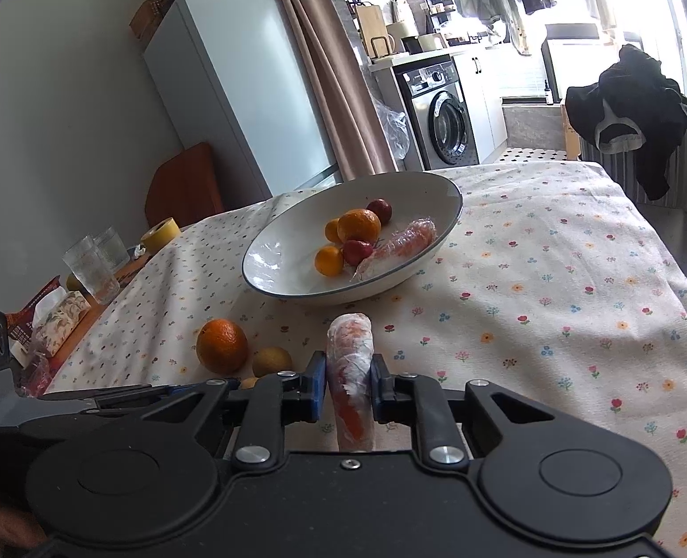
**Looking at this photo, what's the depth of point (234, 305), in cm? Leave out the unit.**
30.6

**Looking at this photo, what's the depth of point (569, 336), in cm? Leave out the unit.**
15.2

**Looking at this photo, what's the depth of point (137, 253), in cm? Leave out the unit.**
64.0

